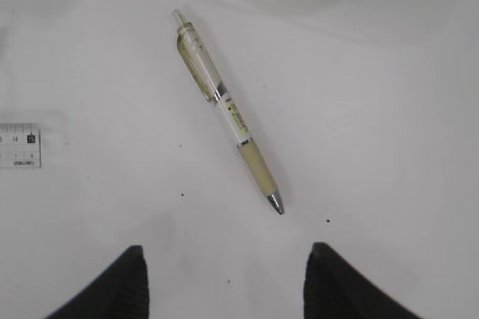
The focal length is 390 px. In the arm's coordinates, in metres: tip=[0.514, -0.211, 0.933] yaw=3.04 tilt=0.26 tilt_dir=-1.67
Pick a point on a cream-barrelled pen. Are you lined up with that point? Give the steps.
Cream-barrelled pen: at (194, 54)
Where the gripper would land: (221, 177)
Gap right in the picture ≈ -0.017 m
Gap up in the picture ≈ 0.080 m
Picture right, in the arm's axes = (cos(yaw), sin(yaw)) = (cos(3.04), sin(3.04)) = (-0.995, 0.101)
Picture up, in the arm's axes = (-sin(yaw), cos(yaw)) = (-0.101, -0.995)
Move = gap right · picture right + gap up · picture up = -0.017 · (-0.995, 0.101) + 0.080 · (-0.101, -0.995) = (0.009, -0.081) m
Target = tip + move = (0.514, -0.211) + (0.009, -0.081) = (0.523, -0.292) m
Distance to move = √(0.009² + (-0.081)²) = 0.081 m
Lined up (within 0.02 m)? 0.081 ≥ 0.02, so no
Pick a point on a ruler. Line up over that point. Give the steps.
Ruler: at (3, 145)
Where the gripper would land: (221, 177)
Gap right in the picture ≈ -0.143 m
Gap up in the picture ≈ 0.022 m
Picture right, in the arm's axes = (cos(yaw), sin(yaw)) = (cos(3.04), sin(3.04)) = (-0.995, 0.101)
Picture up, in the arm's axes = (-sin(yaw), cos(yaw)) = (-0.101, -0.995)
Move = gap right · picture right + gap up · picture up = -0.143 · (-0.995, 0.101) + 0.022 · (-0.101, -0.995) = (0.140, -0.036) m
Target = tip + move = (0.514, -0.211) + (0.140, -0.036) = (0.654, -0.247) m
Distance to move = √(0.140² + (-0.036)²) = 0.145 m
Lined up already (within 0.02 m)? 0.145 ≥ 0.02, so no
